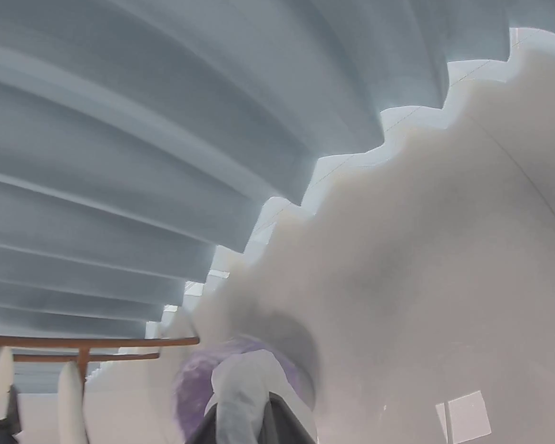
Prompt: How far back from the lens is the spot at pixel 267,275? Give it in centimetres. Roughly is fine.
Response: 65

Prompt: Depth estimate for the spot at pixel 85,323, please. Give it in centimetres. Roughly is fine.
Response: 74

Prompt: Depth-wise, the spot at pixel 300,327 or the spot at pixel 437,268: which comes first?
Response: spot at pixel 437,268

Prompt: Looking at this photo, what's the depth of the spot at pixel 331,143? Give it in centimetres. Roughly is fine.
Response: 55

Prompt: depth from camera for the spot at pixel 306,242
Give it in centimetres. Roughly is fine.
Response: 60

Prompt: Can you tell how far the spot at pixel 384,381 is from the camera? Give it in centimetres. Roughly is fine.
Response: 38

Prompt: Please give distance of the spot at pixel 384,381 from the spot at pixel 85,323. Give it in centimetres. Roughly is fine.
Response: 104

